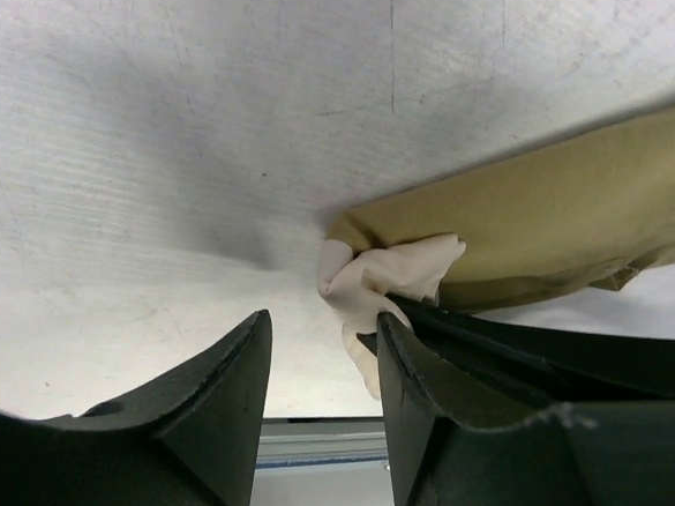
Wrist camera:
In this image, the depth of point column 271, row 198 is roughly 13.7cm.
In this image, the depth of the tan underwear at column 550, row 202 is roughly 15.0cm.
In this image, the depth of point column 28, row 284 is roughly 14.7cm.
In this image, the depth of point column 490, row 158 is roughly 14.0cm.
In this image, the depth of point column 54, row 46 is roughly 9.3cm.
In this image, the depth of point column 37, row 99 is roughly 10.1cm.
